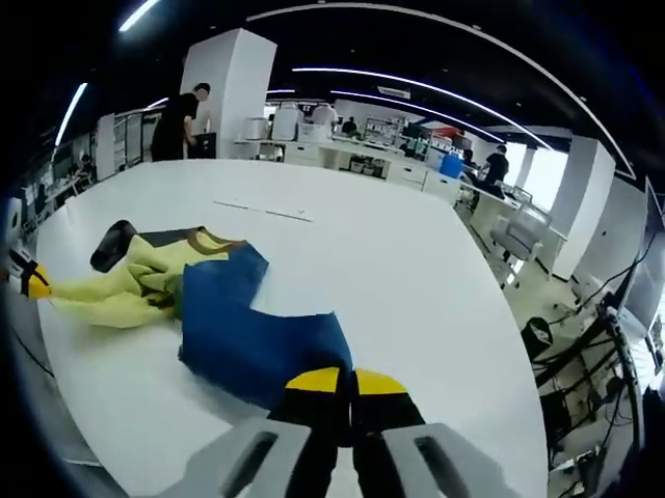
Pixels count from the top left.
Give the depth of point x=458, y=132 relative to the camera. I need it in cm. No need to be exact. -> 516 cm
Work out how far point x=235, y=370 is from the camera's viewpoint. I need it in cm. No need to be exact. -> 13 cm
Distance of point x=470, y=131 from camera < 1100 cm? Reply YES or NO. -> YES
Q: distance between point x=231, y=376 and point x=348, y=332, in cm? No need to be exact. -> 15 cm
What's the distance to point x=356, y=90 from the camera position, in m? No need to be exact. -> 4.95 m
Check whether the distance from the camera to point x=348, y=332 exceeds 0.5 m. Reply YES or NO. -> NO
